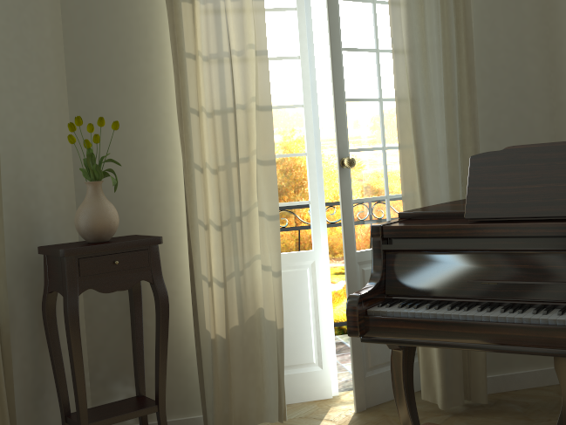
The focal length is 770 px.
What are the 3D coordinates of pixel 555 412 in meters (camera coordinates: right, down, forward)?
(1.46, 1.07, 4.19)

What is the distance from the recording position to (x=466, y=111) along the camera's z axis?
14.1ft

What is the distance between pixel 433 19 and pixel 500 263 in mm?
1860

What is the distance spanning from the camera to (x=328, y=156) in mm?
11824

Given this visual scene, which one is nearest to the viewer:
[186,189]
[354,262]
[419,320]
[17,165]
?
[419,320]

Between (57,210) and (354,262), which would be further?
(354,262)

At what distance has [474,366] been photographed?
4.35 meters

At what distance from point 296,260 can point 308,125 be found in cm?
81

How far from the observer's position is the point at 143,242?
12.3ft

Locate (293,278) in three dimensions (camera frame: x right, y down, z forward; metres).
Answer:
(0.06, 0.39, 4.63)

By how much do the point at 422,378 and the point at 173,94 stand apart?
207 centimetres

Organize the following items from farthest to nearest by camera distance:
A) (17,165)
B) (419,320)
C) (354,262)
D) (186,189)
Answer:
(354,262) > (186,189) > (17,165) > (419,320)

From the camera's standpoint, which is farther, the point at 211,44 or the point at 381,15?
the point at 381,15

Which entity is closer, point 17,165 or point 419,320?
point 419,320

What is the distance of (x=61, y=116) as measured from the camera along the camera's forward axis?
400 centimetres

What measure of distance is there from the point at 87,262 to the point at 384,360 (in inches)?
74.7

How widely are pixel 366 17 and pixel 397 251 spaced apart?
1887mm

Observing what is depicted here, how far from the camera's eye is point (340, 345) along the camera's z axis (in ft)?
19.8

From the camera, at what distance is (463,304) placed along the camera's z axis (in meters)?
2.91

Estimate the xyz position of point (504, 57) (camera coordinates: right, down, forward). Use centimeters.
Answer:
(131, -92, 453)

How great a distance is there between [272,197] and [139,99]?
882mm

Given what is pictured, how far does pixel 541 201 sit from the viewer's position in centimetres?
286

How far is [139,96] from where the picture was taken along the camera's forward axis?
4.11m
